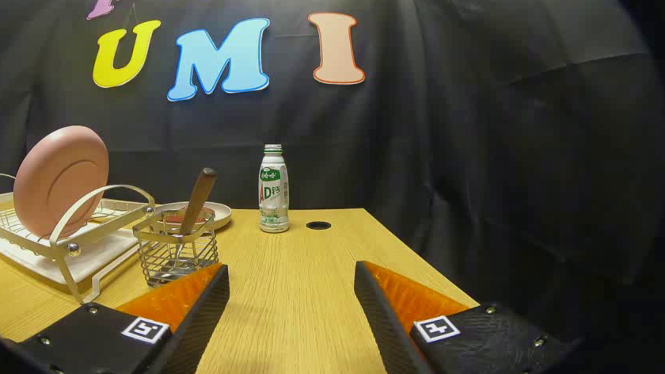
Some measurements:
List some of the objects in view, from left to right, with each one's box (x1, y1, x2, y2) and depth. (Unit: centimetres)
- yellow letter U: [93, 20, 160, 88], 72.2 cm
- blue letter M: [167, 18, 269, 101], 71.2 cm
- wooden handle utensil: [179, 167, 217, 235], 19.0 cm
- white green bottle: [259, 144, 289, 232], 49.4 cm

